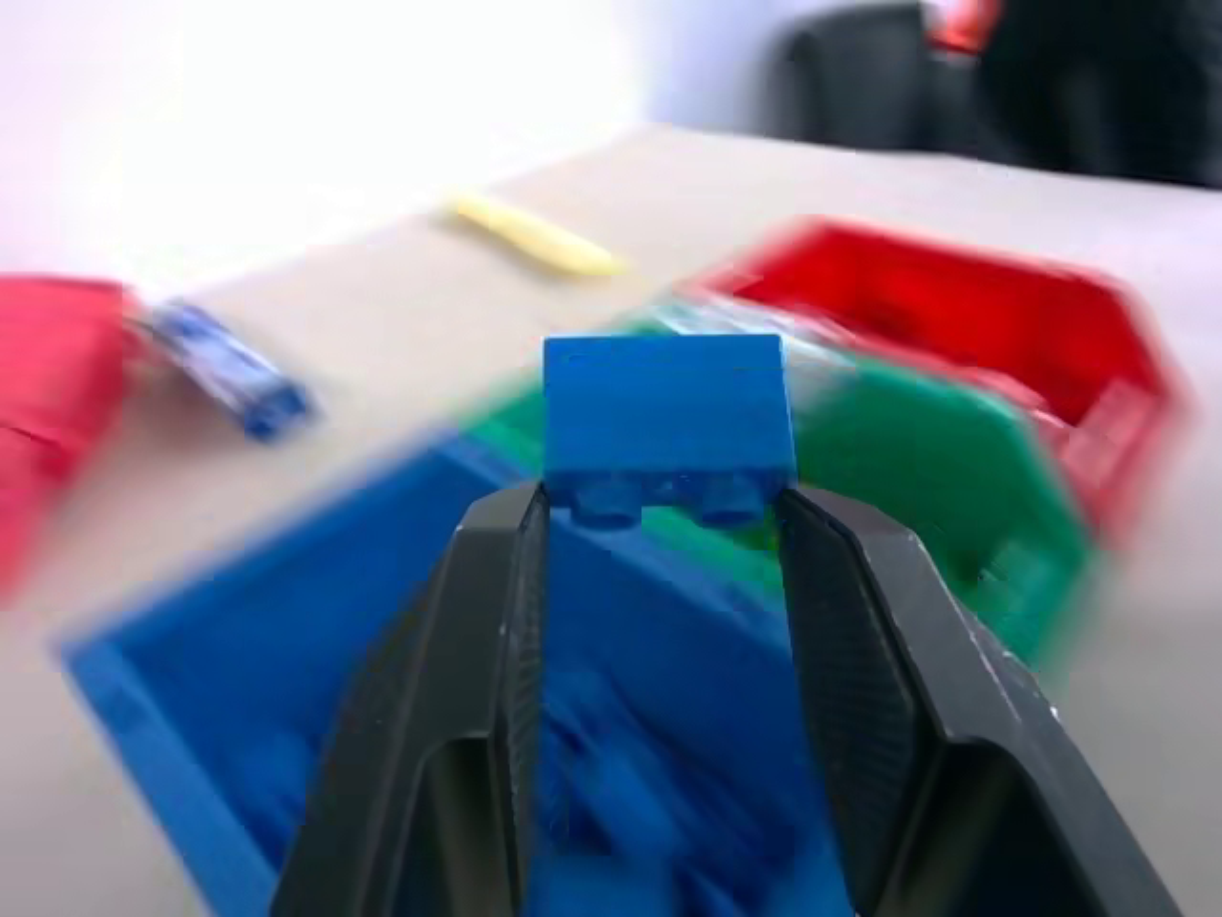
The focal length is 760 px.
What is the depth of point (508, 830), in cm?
6.0
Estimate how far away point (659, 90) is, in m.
0.815
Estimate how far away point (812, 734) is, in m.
0.079
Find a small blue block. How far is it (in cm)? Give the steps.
Location: (671, 428)
Endpoints: (545, 431), (791, 431)
Size in pixels = 791 − 545 = 246 px
True size ≈ 3.1 cm
Depth = focal length × true size ÷ size in pixels = 760 × 3.1 ÷ 246 = 9.6 cm
